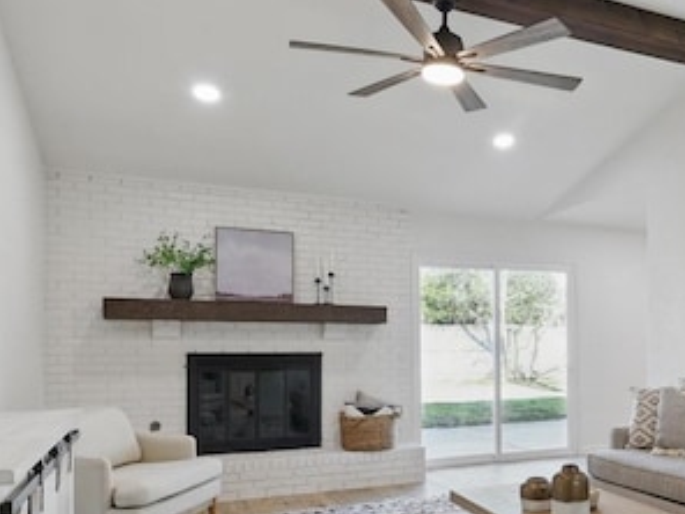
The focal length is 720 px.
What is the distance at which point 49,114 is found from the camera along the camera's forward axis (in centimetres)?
511

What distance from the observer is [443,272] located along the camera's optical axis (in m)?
6.61

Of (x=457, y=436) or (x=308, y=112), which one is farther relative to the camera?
(x=457, y=436)

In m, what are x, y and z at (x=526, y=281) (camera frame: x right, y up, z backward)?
(1.78, -0.23, -6.76)

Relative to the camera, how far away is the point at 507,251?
669 centimetres

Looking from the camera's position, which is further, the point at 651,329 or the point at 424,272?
the point at 424,272

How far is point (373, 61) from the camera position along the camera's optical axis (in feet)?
14.9

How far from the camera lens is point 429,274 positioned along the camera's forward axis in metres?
6.58

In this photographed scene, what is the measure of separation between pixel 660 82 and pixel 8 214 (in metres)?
4.01

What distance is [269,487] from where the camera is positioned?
5.50m

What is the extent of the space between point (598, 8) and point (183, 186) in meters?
3.43

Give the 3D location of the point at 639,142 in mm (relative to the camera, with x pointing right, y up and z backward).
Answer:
(2294, 896, -5333)

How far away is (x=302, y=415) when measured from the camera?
5.90m

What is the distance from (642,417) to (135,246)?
3866mm

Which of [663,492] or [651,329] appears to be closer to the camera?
[663,492]

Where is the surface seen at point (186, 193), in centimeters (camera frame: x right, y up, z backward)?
(-113, 46, -596)

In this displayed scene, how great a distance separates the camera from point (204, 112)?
16.6 ft

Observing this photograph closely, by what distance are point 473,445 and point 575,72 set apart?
11.6 ft

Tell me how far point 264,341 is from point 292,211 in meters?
1.08

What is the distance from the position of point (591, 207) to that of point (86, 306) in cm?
414

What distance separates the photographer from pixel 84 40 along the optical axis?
438 cm

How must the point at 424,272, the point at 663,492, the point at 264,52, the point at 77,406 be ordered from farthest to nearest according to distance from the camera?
the point at 424,272, the point at 77,406, the point at 264,52, the point at 663,492

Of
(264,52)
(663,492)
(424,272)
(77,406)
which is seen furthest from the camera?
(424,272)
